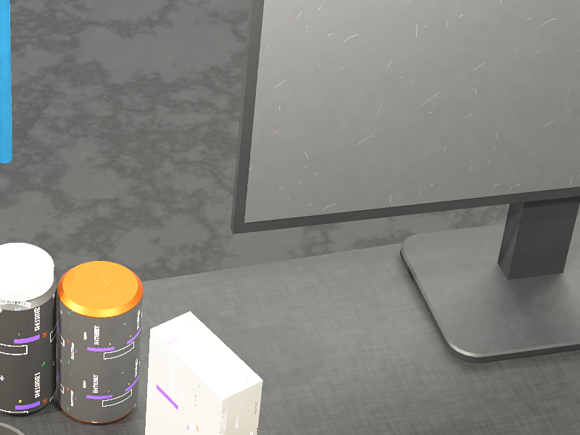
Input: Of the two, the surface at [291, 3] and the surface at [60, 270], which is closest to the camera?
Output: the surface at [291, 3]
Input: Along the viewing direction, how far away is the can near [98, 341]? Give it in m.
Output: 1.32 meters
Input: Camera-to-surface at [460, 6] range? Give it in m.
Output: 1.34 meters
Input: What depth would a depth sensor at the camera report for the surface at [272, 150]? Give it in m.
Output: 1.37 meters
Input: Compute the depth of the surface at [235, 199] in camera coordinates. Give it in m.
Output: 1.40 meters
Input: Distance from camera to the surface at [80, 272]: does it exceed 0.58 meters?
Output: yes
